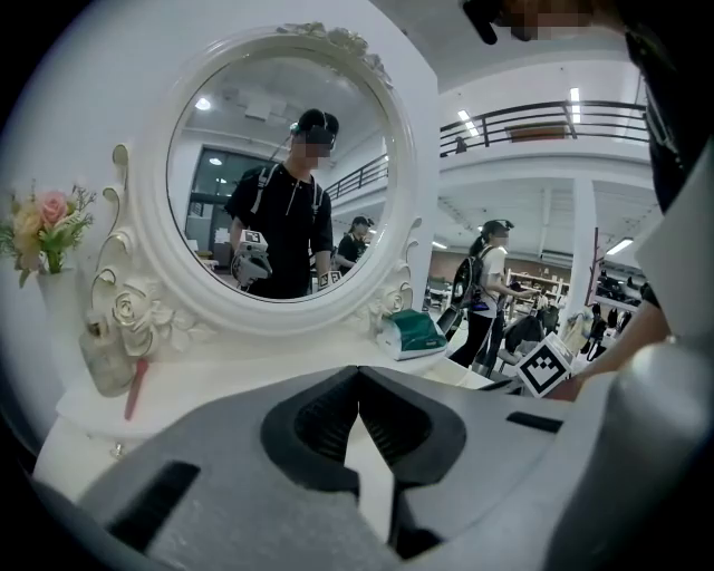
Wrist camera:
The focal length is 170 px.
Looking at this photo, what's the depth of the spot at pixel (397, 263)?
395 mm
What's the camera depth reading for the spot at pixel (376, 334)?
390 mm
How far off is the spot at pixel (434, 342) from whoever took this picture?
345 mm
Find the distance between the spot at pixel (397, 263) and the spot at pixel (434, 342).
202 mm
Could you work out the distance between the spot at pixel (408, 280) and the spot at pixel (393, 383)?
388 mm
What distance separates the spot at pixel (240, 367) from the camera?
229 mm
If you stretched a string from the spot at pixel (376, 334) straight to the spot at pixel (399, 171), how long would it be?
413 mm
